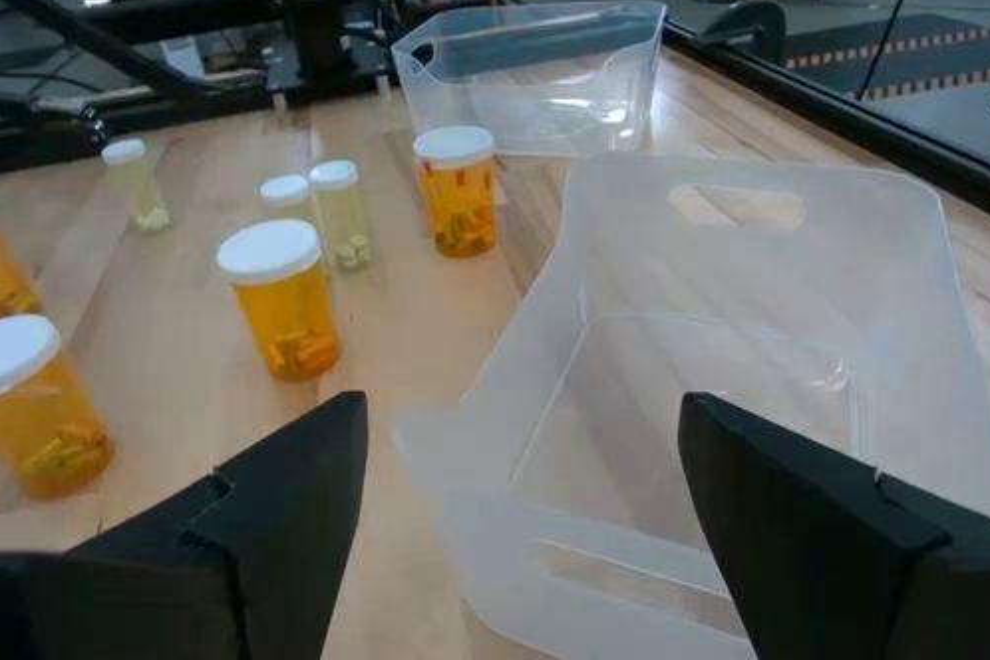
If only the right half of the picture were kept, would the pill bottle seen at 0,374 be cropped out?

yes

If a perception system reported the pill bottle seen at 0,374's side relative to the gripper in the camera view with left and right swapped by a bug, which side would it report, left or right?

right

